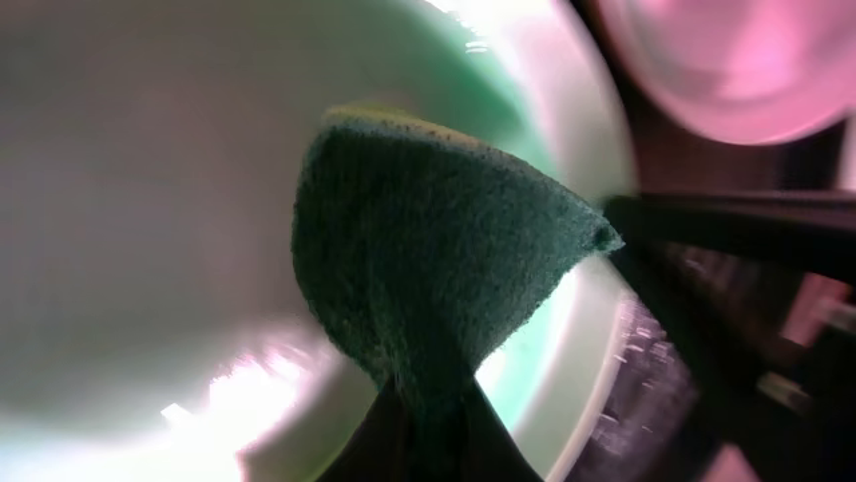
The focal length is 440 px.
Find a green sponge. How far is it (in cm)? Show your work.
Location: (428, 241)
Opposite edges: (298, 180), (507, 338)
Span in pixels = sqrt((507 - 298)^2 + (338 - 180)^2) = 262 px
Physical span ≈ 5.3 cm
Distance from the camera = focal length * physical span / span in pixels = 440 * 5.3 / 262 = 8.9 cm
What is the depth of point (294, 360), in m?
0.107
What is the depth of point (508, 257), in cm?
8.6
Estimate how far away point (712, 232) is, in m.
0.096
